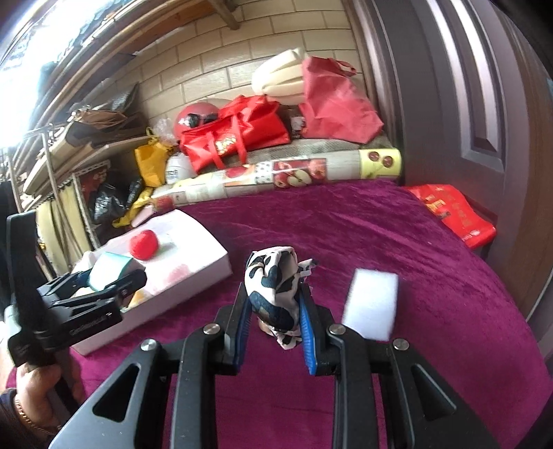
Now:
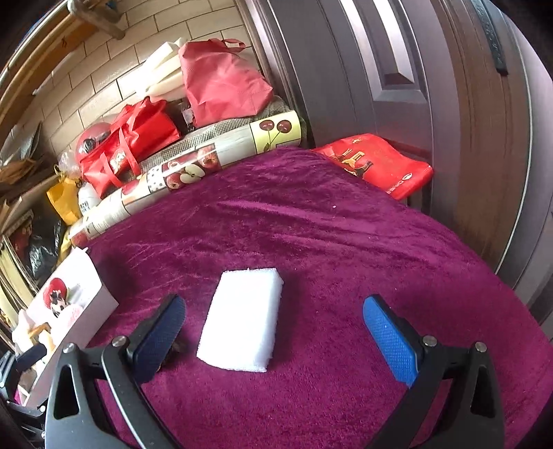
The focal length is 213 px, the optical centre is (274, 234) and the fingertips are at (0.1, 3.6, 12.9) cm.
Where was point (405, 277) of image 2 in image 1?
[472, 299]
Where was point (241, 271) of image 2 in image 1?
[372, 271]
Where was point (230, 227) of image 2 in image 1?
[348, 237]
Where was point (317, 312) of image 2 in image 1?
[419, 308]
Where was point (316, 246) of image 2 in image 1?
[418, 267]
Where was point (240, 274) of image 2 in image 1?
[371, 273]
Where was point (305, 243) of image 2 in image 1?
[410, 263]
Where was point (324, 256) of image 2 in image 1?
[423, 275]
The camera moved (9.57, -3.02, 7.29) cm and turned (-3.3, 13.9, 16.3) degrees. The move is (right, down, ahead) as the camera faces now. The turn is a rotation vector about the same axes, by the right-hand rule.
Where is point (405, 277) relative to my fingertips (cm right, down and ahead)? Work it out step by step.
Match in image 1: (472, 299)
Lens distortion: significant, but it mostly cancels in the depth
Without the rotation = (472, 299) rotated by (3.3, -13.9, -16.3) degrees = (398, 235)
Shift in y = 235 - 277 = -42 px
Pixels from centre = 235 - 234 = 1 px
Depth = (focal length × move down - pixels from centre × move ahead) / shift = (213 × (-3.02) - 1 × 7.29) / (-42) = (-643.26 - 7.29) / (-42) = -650.55 / (-42) = 15.5 cm
Right of the camera ≈ 11.3 cm
Down from the camera ≈ 3.7 cm
From the fingertips = (right, down, depth) - fingertips = (11.3, 3.7, 15.5) - (0.1, 3.6, 12.9) = (11.2, 0.1, 2.6) cm
Between the fingers? no
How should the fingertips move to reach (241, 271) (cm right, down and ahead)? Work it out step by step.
Match in image 1: (372, 271)
Lens distortion: too large to triangulate
Depth by eye ≈ 19.1 cm
Right of the camera ≈ -3.0 cm
Down from the camera ≈ 3.5 cm
From the fingertips = (right, down, depth) - fingertips = (-3.0, 3.5, 19.1) - (0.1, 3.6, 12.9) = (-3.1, -0.1, 6.2) cm
Between the fingers? no
